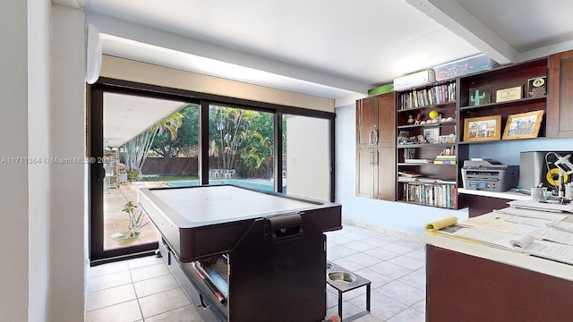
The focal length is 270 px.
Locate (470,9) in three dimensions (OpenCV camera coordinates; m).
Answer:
(1.53, -1.26, 2.26)

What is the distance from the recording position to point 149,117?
3.92 m

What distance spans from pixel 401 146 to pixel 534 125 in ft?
4.83

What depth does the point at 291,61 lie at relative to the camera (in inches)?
136

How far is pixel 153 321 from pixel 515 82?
4.26 metres

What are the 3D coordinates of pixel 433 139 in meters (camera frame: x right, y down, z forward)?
(2.05, -0.30, 3.77)

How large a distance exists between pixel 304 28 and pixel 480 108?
7.73 feet

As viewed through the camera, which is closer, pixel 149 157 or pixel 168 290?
pixel 168 290

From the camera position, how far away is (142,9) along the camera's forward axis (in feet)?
7.51

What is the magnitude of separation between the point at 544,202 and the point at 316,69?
281 cm

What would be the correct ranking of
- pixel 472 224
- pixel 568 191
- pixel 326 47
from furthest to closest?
pixel 326 47
pixel 568 191
pixel 472 224

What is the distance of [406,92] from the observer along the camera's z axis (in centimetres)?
396

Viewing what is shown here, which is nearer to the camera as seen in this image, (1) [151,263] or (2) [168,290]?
(2) [168,290]

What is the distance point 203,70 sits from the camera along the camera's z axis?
348cm

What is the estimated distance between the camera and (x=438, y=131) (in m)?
3.74

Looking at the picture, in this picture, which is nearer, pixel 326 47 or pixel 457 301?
pixel 457 301

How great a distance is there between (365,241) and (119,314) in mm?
3051

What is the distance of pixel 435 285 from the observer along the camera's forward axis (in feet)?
3.96

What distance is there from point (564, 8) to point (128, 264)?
481cm

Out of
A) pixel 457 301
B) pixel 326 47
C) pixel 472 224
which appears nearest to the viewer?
pixel 457 301

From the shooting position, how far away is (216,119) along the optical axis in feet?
12.9

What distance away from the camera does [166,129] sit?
3.72 metres

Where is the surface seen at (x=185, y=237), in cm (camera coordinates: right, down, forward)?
(-48, 36, 128)
